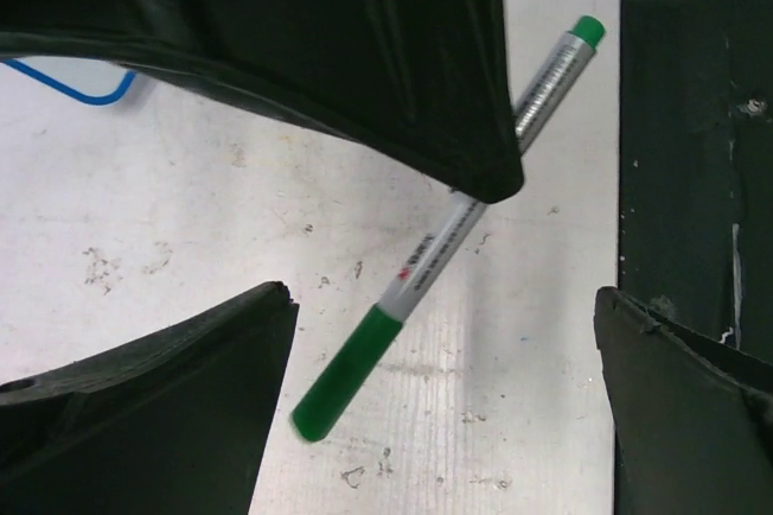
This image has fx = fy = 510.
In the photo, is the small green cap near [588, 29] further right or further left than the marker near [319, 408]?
right

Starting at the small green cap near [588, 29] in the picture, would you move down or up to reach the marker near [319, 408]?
down

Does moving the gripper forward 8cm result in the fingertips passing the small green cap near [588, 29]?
yes

